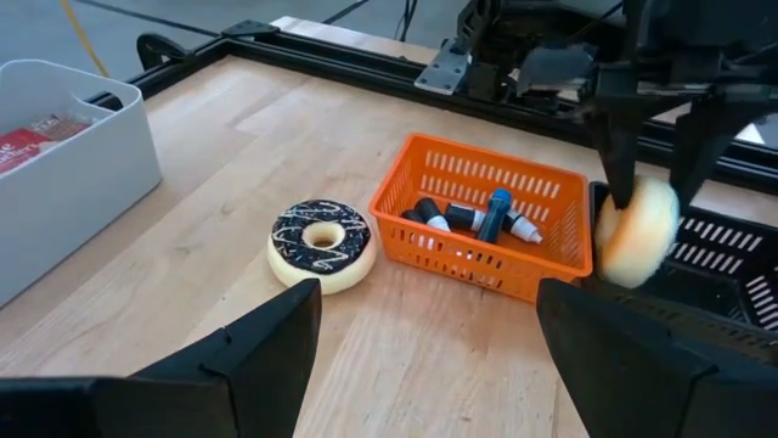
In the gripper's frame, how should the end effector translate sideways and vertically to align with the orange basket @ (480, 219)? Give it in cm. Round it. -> You'd move 6 cm right and 6 cm down.
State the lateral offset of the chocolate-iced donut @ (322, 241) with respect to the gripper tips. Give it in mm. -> I'd say 65 mm left.
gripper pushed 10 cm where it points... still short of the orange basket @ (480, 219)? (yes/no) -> Yes
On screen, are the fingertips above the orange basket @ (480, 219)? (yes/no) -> No.
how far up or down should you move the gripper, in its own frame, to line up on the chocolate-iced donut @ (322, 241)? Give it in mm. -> The gripper should go 63 mm down.
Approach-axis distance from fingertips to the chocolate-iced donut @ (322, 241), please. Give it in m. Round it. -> The chocolate-iced donut @ (322, 241): 0.19 m.
